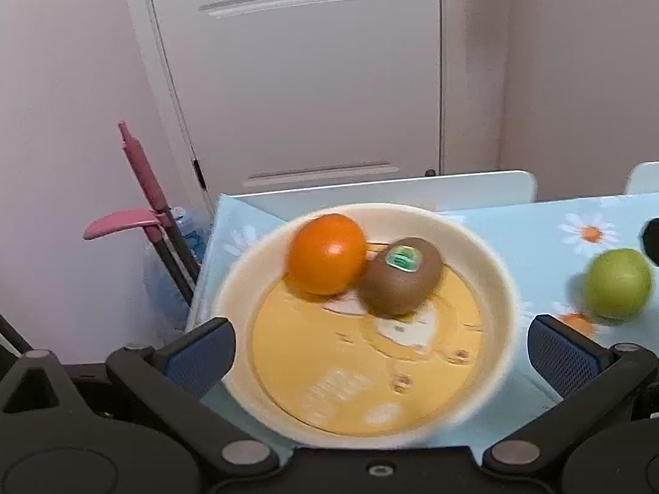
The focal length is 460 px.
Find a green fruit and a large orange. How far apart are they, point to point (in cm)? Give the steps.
Green fruit: at (620, 275), depth ≈ 28.2 cm
Large orange: at (327, 253), depth ≈ 30.5 cm
Offset in the image plane ≈ 20.0 cm
Depth offset = 30.5 − 28.2 = 2.3 cm
Total distance = √(offset in the image plane² + depth offset²) = √(20.0² + 2.3²) = 20.1 cm
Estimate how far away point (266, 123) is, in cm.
129.0
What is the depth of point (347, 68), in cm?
120.6
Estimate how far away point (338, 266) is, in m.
0.31
